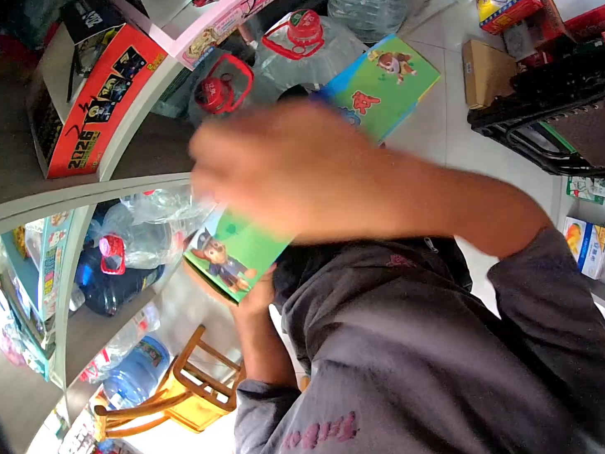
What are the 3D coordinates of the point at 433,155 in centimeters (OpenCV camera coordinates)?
(55.2, -31.0, 95.0)

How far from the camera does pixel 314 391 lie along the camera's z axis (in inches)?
10.64

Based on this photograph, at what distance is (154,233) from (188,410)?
78.2 cm

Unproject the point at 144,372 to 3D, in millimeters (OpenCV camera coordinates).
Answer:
(-851, 740, 973)

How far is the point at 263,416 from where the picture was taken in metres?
0.289

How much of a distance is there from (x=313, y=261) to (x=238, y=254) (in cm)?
24.2

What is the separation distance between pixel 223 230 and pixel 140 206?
1.571ft

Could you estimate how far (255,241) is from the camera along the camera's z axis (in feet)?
0.706

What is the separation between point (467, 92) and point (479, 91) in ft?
0.231

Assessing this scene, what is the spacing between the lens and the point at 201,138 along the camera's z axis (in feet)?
0.503

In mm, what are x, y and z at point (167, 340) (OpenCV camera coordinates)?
(-749, 604, 1138)

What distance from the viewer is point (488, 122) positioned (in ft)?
2.326

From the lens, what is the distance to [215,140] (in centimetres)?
15.1

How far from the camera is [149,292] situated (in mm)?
944

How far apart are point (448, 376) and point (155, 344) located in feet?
4.635

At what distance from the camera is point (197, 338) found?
3.254 ft

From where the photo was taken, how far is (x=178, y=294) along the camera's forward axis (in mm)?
1088
